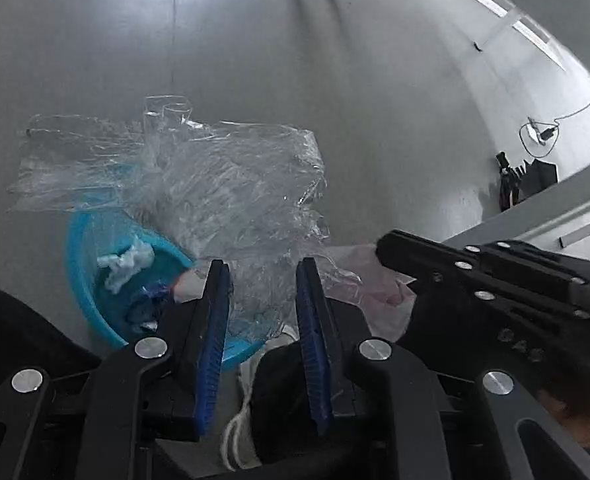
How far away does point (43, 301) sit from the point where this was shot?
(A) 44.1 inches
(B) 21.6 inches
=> (B) 21.6 inches
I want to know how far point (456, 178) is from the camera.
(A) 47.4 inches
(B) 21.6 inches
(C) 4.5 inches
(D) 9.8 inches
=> (A) 47.4 inches
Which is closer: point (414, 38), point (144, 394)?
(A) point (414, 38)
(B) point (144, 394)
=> (B) point (144, 394)
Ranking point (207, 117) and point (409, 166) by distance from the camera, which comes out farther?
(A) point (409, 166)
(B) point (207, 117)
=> (A) point (409, 166)
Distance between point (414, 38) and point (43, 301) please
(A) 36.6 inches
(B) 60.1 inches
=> (B) 60.1 inches
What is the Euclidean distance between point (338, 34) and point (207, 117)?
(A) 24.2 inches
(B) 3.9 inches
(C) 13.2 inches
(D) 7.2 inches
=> (A) 24.2 inches
